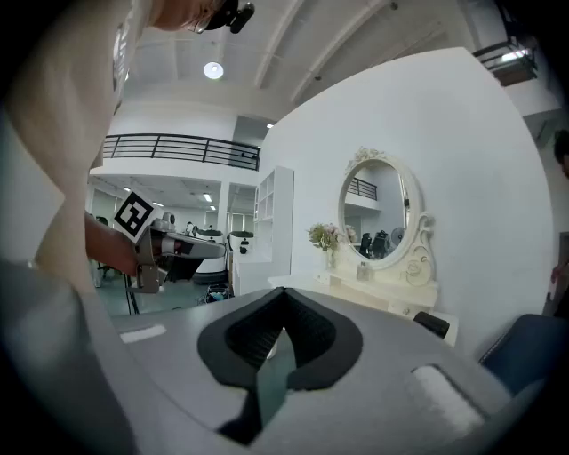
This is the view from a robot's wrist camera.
Guess how far the spot at pixel (189, 127) is from the lens. In millimetres, please. Number only.
3032
closer one? the spot at pixel (308, 276) / the spot at pixel (403, 215)
spot at pixel (403, 215)
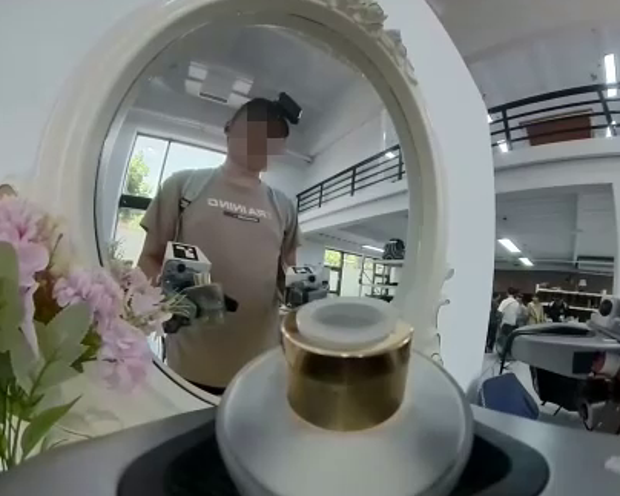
Guess how far the spot at pixel (163, 369) is from the lens. In millimetres, please. Number only.
190
closer one? the spot at pixel (138, 209) / the spot at pixel (444, 198)
spot at pixel (444, 198)
